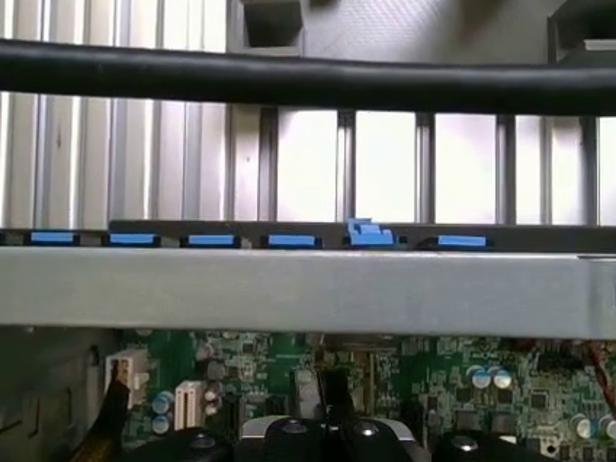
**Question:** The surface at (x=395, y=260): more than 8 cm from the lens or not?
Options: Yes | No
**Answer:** Yes

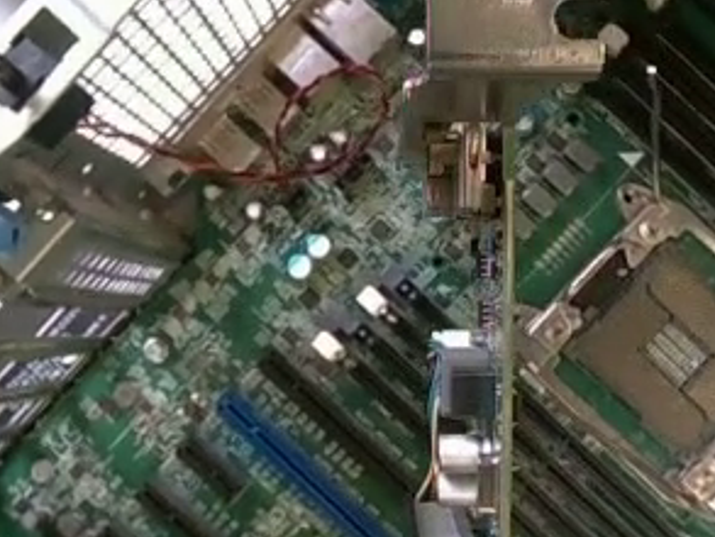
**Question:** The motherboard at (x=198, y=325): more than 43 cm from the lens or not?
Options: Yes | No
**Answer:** No

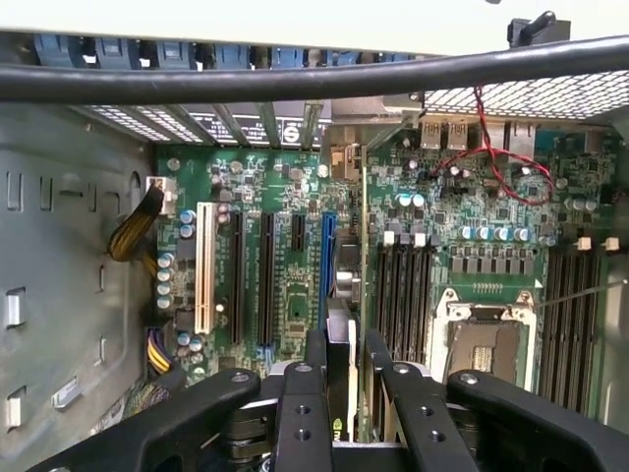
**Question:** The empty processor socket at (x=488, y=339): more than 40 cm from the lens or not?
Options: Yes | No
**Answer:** No

